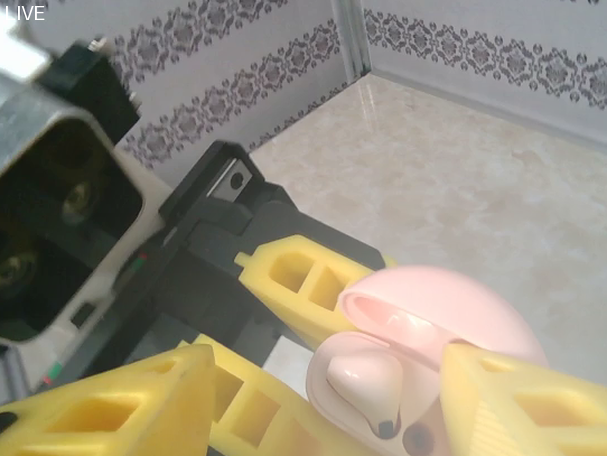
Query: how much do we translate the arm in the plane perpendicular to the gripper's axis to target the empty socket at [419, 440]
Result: 2 cm right, 1 cm down
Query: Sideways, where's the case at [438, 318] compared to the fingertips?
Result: 2 cm right
